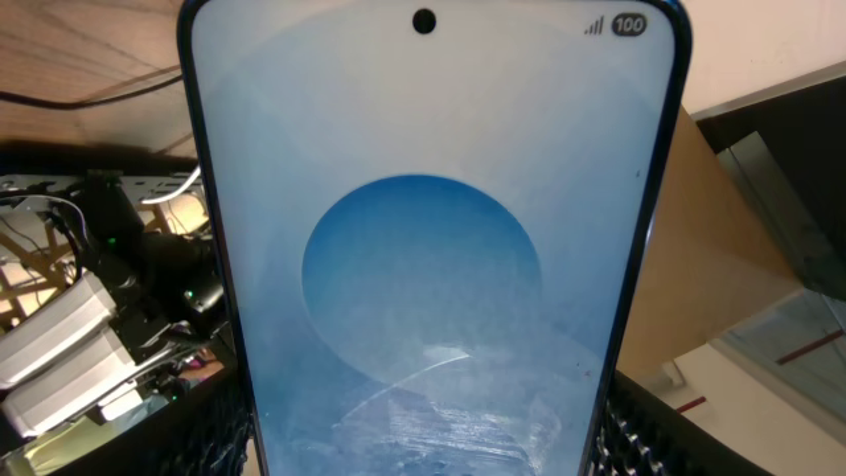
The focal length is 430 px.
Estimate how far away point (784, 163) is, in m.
0.78
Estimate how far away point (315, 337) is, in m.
0.08
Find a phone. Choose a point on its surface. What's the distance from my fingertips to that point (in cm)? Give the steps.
Where the fingertips would meet: at (421, 390), depth ≈ 9.5 cm
Phone: at (432, 134), depth ≈ 6.7 cm
Ahead = object depth - fingertip depth = 6.7 - 9.5 = -2.8 cm
Right of the fingertips ≈ 0.2 cm
Down from the fingertips ≈ -5.0 cm
Distance = sqrt(ahead^2 + right^2 + down^2) = sqrt((-2.8)^2 + 0.2^2 + (-5.0)^2) = 5.7 cm
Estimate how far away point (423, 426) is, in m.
0.09
